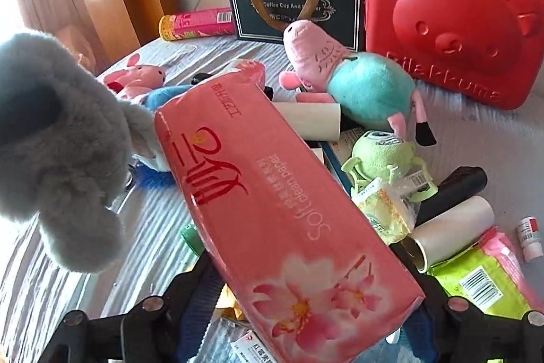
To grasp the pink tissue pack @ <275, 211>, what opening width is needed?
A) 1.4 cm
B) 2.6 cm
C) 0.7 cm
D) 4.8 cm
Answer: D
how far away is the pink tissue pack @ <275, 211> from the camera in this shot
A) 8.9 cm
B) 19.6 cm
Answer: A
